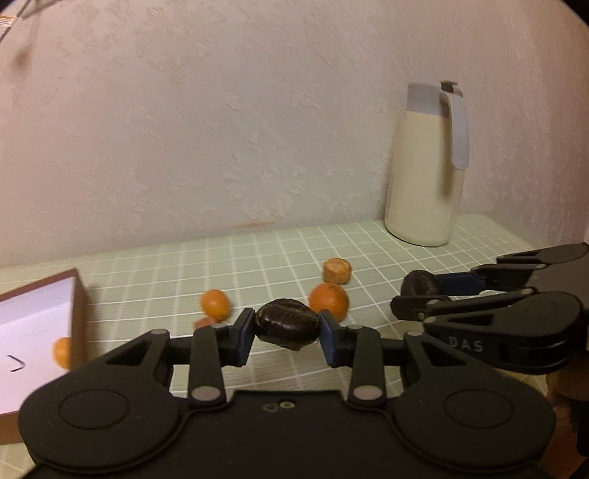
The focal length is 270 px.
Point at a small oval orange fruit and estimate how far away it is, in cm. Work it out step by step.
Location: (214, 303)
Edges: (201, 310), (230, 301)
Size in pixels = sqrt((230 - 201)**2 + (310 - 301)**2) = 30 px
Real size ~ 3.2 cm
Distance = focal length * real size / size in pixels = 270 * 3.2 / 30 = 28.8 cm
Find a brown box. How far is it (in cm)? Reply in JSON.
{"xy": [78, 313], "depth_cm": 23.4}
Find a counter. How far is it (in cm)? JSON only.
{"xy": [258, 258], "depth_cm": 39.3}
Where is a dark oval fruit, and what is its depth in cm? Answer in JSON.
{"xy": [287, 324], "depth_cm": 13.8}
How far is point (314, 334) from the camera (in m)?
0.138
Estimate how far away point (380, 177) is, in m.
0.498
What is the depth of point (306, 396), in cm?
6.2
